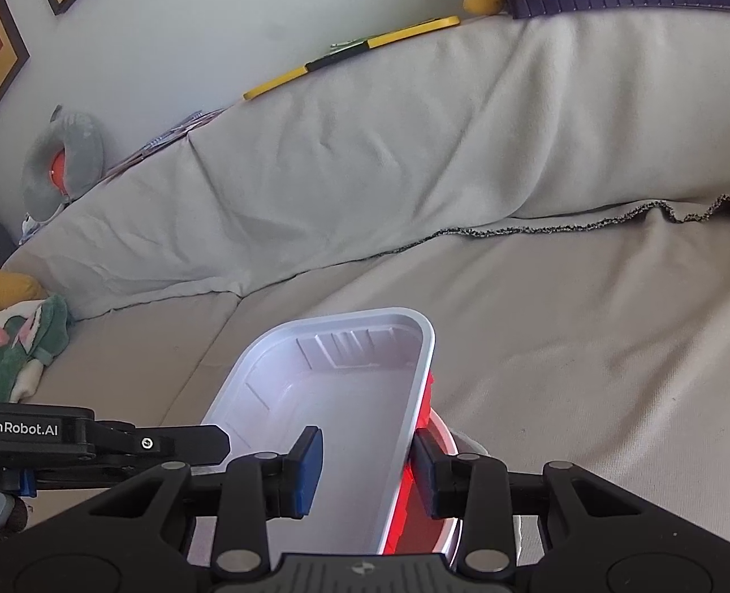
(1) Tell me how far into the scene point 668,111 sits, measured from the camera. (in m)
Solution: approx. 0.387 meters
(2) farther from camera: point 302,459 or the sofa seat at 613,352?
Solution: the sofa seat at 613,352
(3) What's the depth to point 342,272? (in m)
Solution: approx. 0.598 meters
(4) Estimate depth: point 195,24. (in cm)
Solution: approx. 71.7 centimeters
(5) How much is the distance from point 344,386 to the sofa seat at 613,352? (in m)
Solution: approx. 0.249 meters
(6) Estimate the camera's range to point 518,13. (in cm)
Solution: approx. 39.6 centimeters
